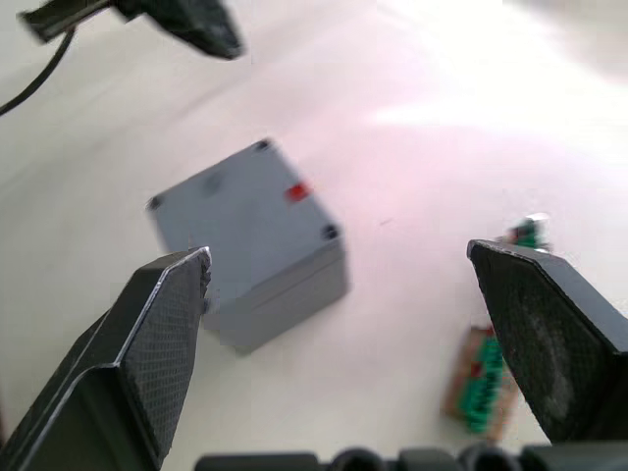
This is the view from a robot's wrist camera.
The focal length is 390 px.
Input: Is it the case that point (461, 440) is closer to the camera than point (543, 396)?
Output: no
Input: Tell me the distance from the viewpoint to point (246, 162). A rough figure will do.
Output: 0.19 metres
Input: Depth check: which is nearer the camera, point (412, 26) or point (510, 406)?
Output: point (510, 406)
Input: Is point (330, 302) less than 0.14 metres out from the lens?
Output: no
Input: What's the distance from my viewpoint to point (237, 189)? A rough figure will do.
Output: 0.18 metres
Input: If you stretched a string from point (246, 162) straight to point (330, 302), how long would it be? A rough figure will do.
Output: 0.08 metres
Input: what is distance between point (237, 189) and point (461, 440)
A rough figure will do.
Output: 0.14 metres
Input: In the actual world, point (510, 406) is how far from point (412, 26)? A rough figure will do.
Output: 0.30 metres
